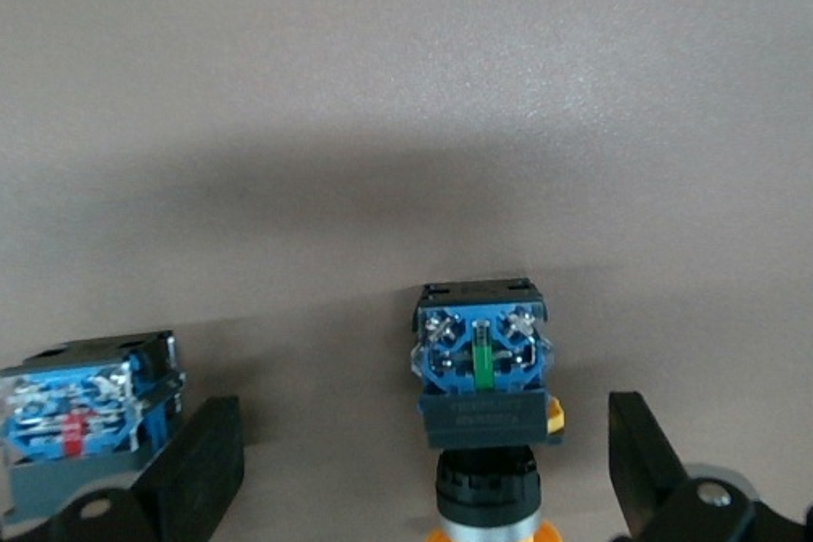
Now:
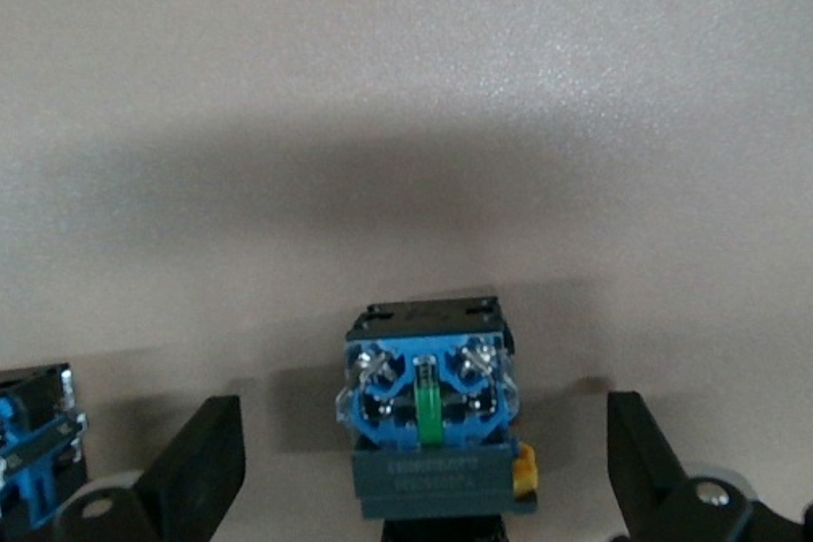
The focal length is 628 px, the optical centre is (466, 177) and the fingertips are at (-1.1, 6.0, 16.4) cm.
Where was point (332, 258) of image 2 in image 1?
[393, 246]
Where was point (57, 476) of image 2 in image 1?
[168, 421]
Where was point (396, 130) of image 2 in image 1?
[448, 143]
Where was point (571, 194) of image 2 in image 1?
[588, 197]
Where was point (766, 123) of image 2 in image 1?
[743, 143]
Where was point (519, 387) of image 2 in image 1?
[554, 345]
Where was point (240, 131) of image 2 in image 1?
[316, 141]
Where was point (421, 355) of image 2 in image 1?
[478, 319]
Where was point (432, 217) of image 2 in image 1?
[476, 214]
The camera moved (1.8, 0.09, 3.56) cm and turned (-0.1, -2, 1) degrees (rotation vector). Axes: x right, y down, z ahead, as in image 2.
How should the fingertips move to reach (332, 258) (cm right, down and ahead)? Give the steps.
In image 1: (393, 246)
Lens distortion: small
Corrected for the turn = (393, 246) rotated by (0.1, 2, -1) degrees = (416, 246)
Shift in x = 416 − 332 = 84 px
Pixels from centre = 416 − 466 = -50 px
Depth = (focal length × move right − pixels from centre × move ahead) ÷ shift = (628 × 1.8 − (-50) × 3.56) ÷ 84 = (1130.4 − (-178)) ÷ 84 = 1308.4 ÷ 84 = 15.6 cm
Right of the camera = (x − centre x) × depth ÷ focal length = (332 − 466) × 15.6 ÷ 628 = -3.3 cm
Down from the camera = (y − centre y) × depth ÷ focal length = (258 − 177) × 15.6 ÷ 628 = 2.0 cm
From the fingertips = (right, down, depth) − fingertips = (-3.3, 2.0, 15.6) − (-1.1, 6.0, 16.4) = (-2.2, -4.0, -0.8) cm
Would the fingertips close on that exact spot? no
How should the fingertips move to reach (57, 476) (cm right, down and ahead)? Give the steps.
In image 1: (168, 421)
Lens distortion: small
Corrected for the turn = (168, 421) rotated by (0.1, 2, -1) degrees = (199, 421)
Shift in x = 199 − 57 = 142 px
Pixels from centre = 199 − 466 = -267 px
Depth = (focal length × move right − pixels from centre × move ahead) ÷ shift = (628 × 1.8 − (-267) × 3.56) ÷ 142 = (1130.4 − (-950.52)) ÷ 142 = 2080.92 ÷ 142 = 14.7 cm
Right of the camera ≈ -9.7 cm
Down from the camera ≈ 7.1 cm
From the fingertips = (right, down, depth) − fingertips = (-9.7, 7.1, 14.7) − (-1.1, 6.0, 16.4) = (-8.6, 1.1, -1.7) cm
Would the fingertips close on that exact spot? no
